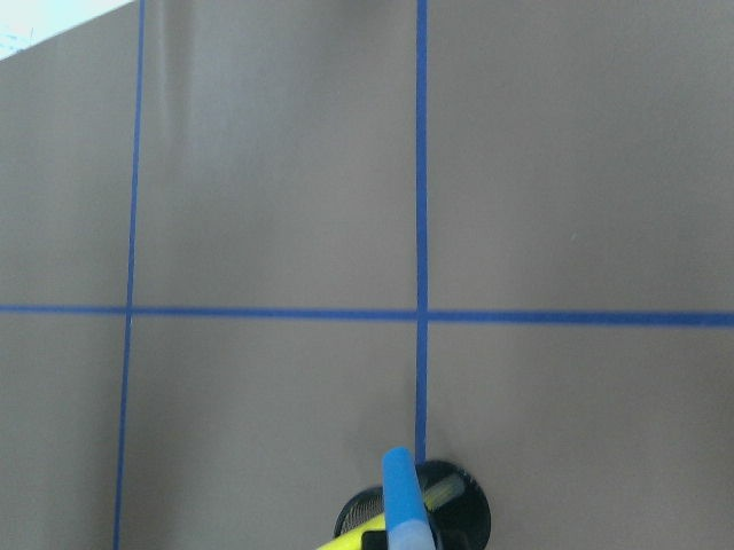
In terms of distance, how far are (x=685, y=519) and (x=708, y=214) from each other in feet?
0.677

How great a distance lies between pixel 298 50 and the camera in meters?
0.550

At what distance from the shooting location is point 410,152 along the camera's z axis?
1.567 feet

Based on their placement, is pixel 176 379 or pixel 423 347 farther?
pixel 176 379

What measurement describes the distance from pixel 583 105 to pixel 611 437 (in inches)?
9.75

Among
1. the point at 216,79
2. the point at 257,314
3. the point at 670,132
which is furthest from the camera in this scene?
the point at 216,79

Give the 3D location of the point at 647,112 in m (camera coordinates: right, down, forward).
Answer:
(0.203, -0.116, 0.382)

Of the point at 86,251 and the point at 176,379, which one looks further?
the point at 86,251

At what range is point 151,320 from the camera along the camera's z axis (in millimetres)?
638

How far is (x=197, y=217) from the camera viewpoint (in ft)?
2.002

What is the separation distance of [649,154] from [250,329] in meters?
0.399

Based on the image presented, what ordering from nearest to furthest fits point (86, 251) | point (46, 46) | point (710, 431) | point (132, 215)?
point (710, 431) → point (132, 215) → point (86, 251) → point (46, 46)

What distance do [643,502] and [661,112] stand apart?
0.903 ft

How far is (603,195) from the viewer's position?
1.290 ft

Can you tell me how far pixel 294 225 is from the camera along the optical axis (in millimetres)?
539

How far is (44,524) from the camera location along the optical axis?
28.41 inches

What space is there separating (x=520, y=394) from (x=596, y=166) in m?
0.184

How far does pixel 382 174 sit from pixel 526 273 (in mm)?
162

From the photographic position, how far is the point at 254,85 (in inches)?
22.82

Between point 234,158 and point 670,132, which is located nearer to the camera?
point 670,132

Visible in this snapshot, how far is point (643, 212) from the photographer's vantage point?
37.9cm

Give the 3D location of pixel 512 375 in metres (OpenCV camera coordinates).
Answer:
(0.114, 0.080, 0.417)

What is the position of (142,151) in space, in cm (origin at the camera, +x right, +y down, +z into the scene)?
(-28.3, -15.4, 66.7)
